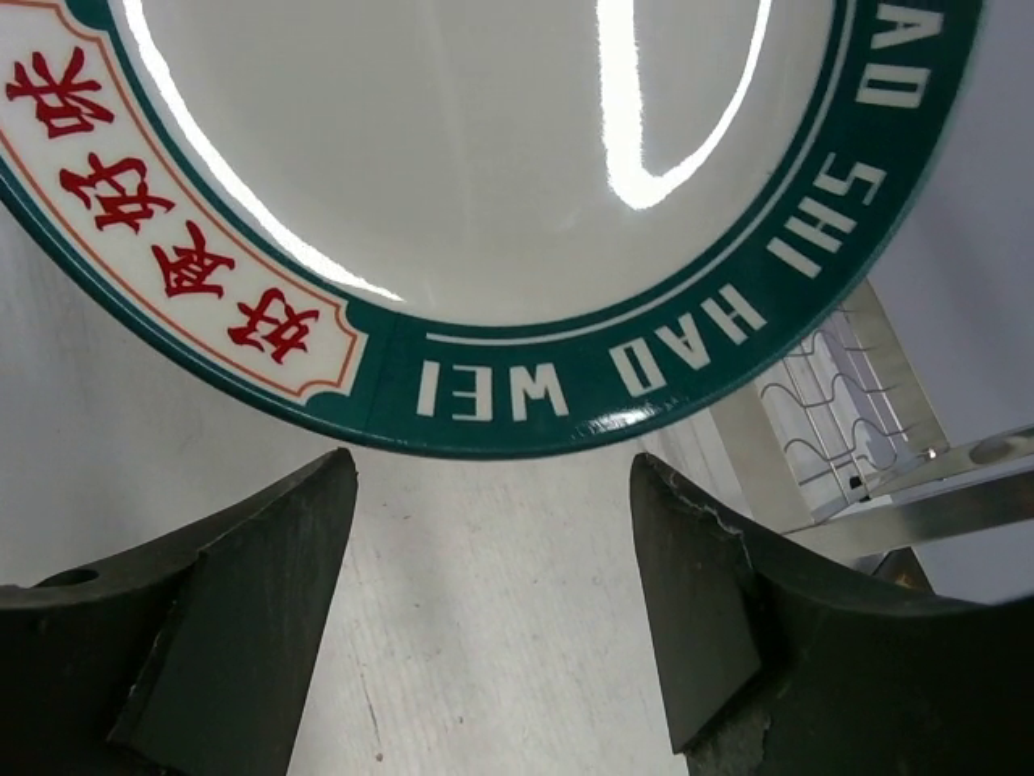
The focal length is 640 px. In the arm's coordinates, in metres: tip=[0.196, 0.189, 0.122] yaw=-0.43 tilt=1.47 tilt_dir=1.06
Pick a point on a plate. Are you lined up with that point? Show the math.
Plate: pixel (432, 227)
Going straight down, the gripper lands at: (490, 468)
Error right in the picture ≈ -0.035 m
Error up in the picture ≈ 0.036 m
Picture right, in the arm's axes = (cos(yaw), sin(yaw)) = (cos(-0.43), sin(-0.43)) = (0.909, -0.417)
Picture up, in the arm's axes = (-sin(yaw), cos(yaw)) = (0.417, 0.909)
Move = error right × picture right + error up × picture up = -0.035 × (0.909, -0.417) + 0.036 × (0.417, 0.909) = (-0.017, 0.047) m
Goal = tip + move = (0.196, 0.189) + (-0.017, 0.047) = (0.179, 0.236) m
Distance to move = √((-0.017)² + 0.047²) = 0.050 m
Lined up (within 0.02 m)? 0.050 ≥ 0.02, so no
